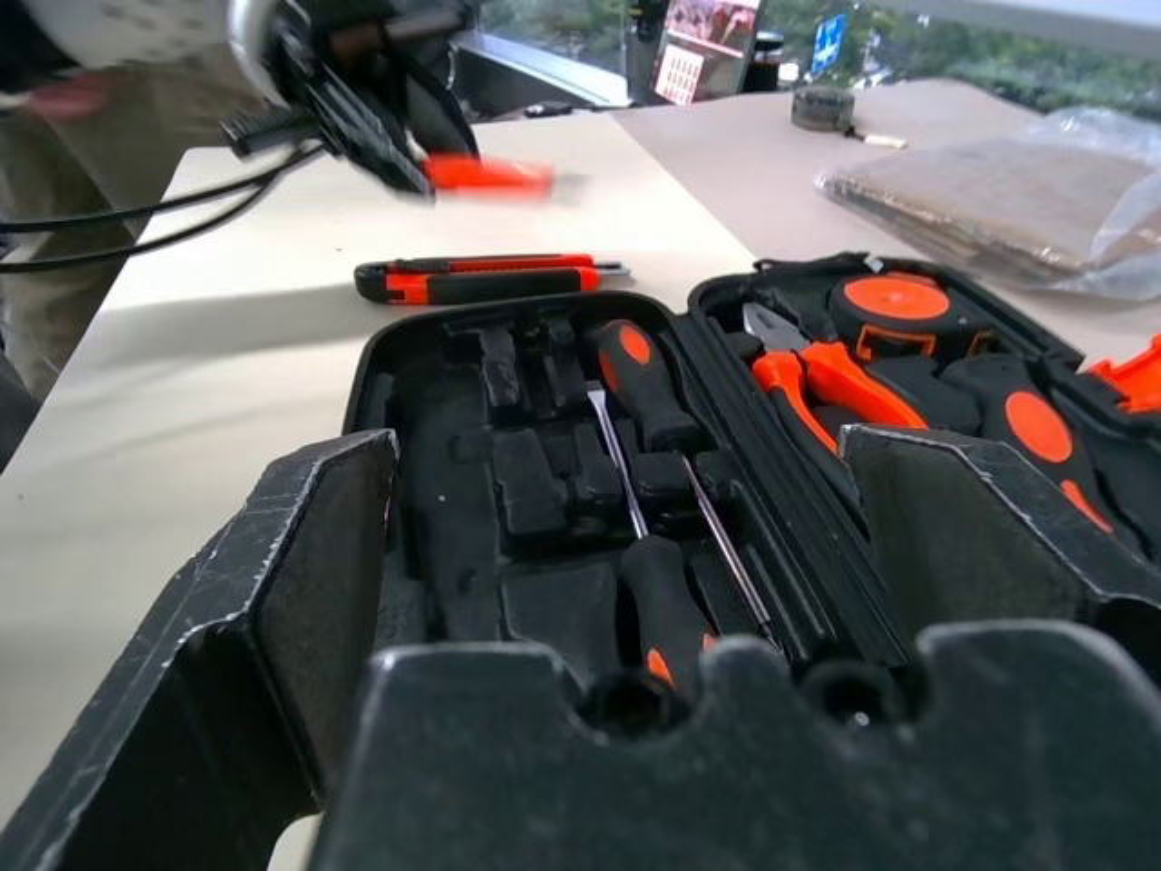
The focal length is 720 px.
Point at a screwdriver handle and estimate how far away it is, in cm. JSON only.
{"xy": [635, 371], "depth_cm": 30.0}
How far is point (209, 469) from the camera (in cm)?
30.1
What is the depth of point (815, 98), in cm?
64.5
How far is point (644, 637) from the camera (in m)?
0.209
